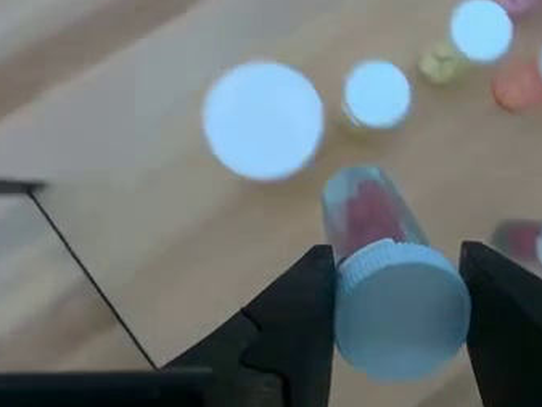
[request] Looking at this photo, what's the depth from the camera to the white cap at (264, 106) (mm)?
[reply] 194mm
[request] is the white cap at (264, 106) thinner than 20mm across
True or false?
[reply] False
